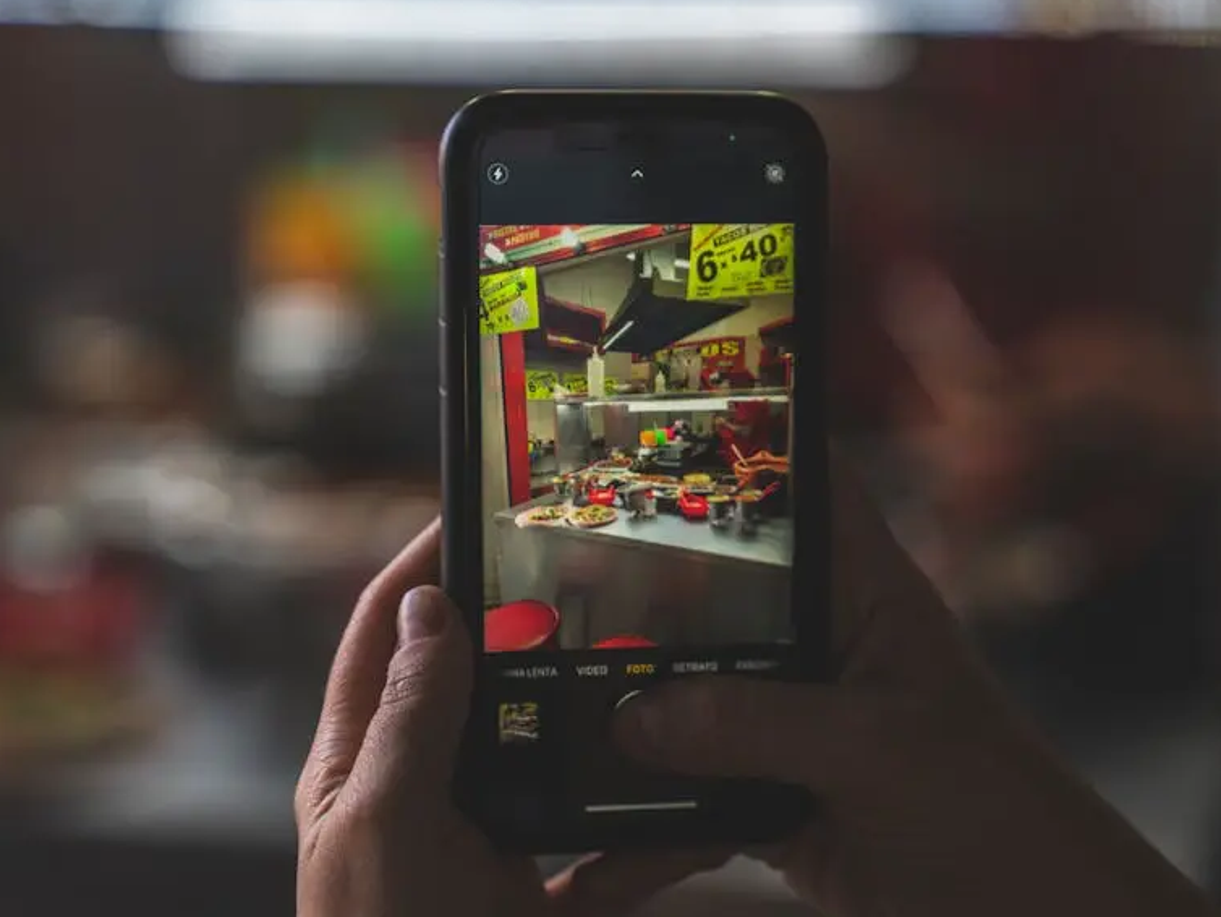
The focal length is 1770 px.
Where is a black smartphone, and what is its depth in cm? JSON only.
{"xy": [629, 443], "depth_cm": 36.0}
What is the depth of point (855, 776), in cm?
34.6
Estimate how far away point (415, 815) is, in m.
0.329
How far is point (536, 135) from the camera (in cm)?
35.4
